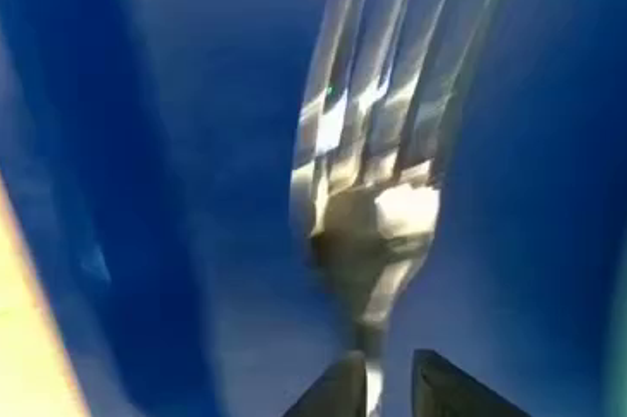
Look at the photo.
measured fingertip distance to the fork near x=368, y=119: 0.05 m.
